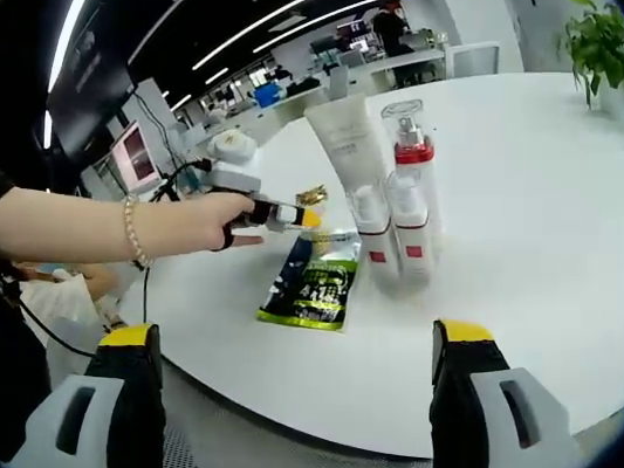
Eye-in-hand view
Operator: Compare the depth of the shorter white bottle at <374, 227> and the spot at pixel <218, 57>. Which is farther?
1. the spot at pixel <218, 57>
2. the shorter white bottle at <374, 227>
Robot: 1
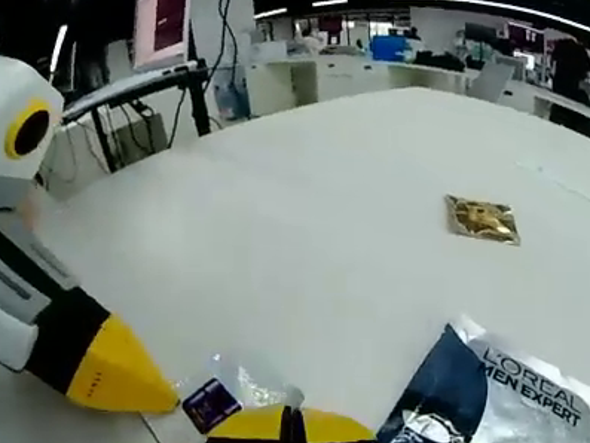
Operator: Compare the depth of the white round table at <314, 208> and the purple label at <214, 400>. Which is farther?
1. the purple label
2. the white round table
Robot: 2
